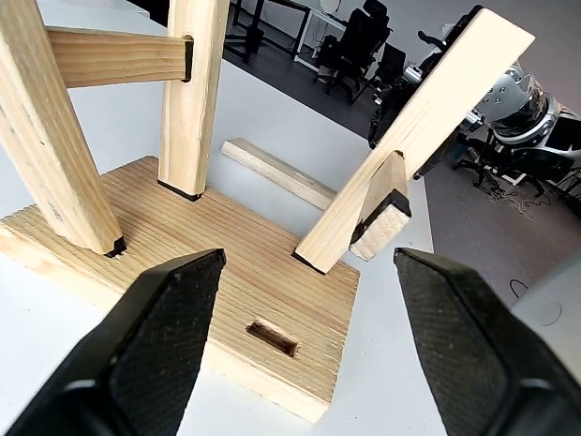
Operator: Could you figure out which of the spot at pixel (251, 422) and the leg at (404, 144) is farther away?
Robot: leg at (404, 144)
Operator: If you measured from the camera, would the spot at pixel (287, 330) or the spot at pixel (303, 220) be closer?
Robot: spot at pixel (287, 330)
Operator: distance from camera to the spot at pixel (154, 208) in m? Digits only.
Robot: 0.224
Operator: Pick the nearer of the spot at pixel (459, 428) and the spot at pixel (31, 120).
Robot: spot at pixel (459, 428)
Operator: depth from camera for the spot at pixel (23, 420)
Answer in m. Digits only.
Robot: 0.042
